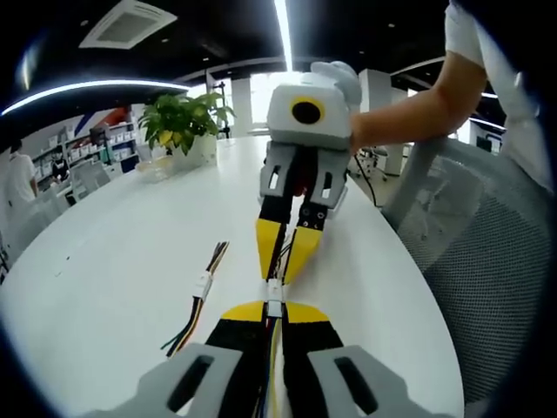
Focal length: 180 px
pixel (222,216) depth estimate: 30.7 cm
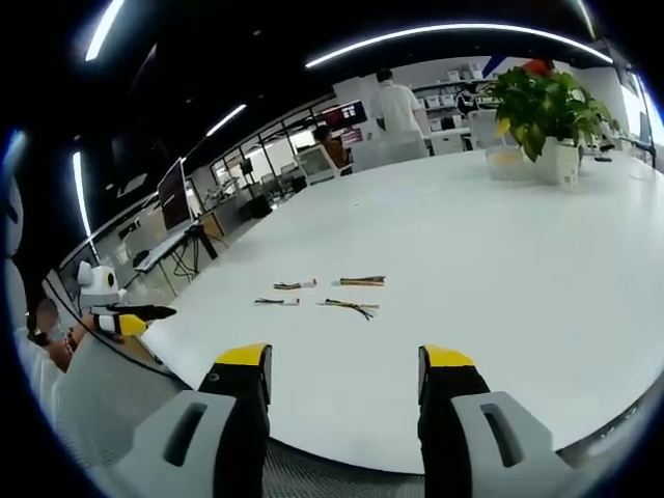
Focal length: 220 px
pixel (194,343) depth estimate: 31.1 cm
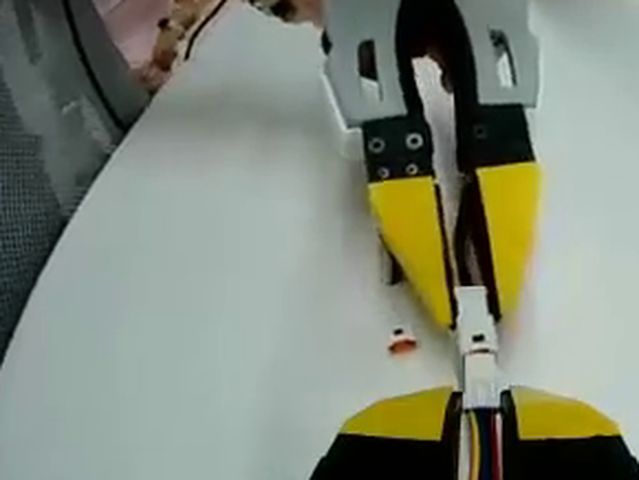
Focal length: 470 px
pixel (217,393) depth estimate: 16.0 cm
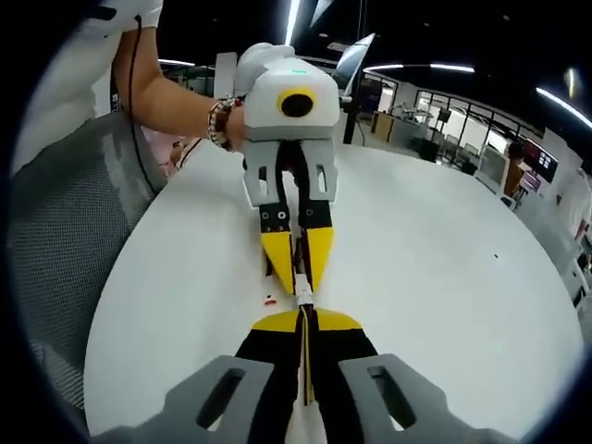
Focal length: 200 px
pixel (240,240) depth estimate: 20.7 cm
